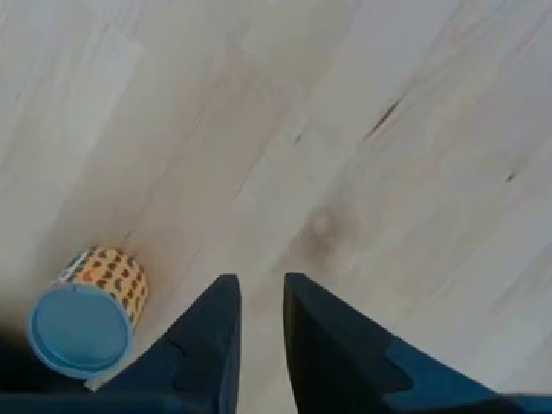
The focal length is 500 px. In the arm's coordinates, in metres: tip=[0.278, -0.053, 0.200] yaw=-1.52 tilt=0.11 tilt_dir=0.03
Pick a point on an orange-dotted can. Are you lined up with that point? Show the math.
Orange-dotted can: at (87, 327)
Going straight down, the gripper lands at: (227, 163)
Gap right in the picture ≈ -0.084 m
Gap up in the picture ≈ -0.094 m
Picture right, in the arm's axes = (cos(yaw), sin(yaw)) = (cos(-1.52), sin(-1.52)) = (0.051, -0.999)
Picture up, in the arm's axes = (-sin(yaw), cos(yaw)) = (0.999, 0.051)
Move = gap right × picture right + gap up × picture up = -0.084 × (0.051, -0.999) + (-0.094) × (0.999, 0.051) = (-0.098, 0.079) m
Target = tip + move = (0.278, -0.053) + (-0.098, 0.079) = (0.180, 0.026) m
Length of the move = √((-0.098)² + 0.079²) = 0.126 m
Lined up (within 0.02 m)? 0.126 ≥ 0.02, so no
